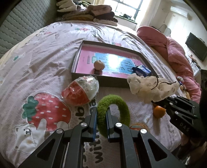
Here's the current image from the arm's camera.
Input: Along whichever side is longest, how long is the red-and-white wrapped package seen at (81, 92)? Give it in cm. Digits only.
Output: 7.2
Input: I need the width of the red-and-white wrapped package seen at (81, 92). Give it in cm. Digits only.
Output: 4.9
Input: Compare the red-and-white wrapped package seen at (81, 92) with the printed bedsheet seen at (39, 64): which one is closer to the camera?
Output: red-and-white wrapped package
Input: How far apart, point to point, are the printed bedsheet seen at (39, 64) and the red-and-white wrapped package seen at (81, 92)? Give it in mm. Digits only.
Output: 201
